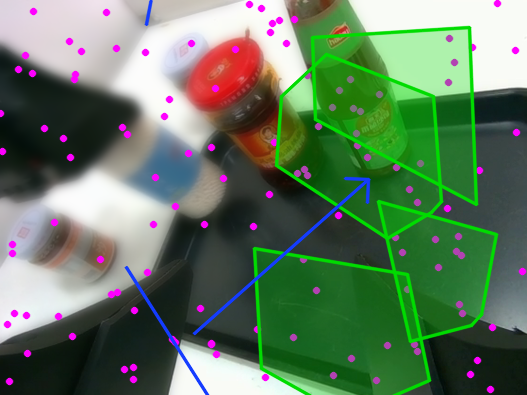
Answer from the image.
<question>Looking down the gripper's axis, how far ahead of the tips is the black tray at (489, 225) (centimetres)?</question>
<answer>8.5 cm</answer>
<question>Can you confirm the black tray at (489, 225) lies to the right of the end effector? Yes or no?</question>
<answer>yes</answer>
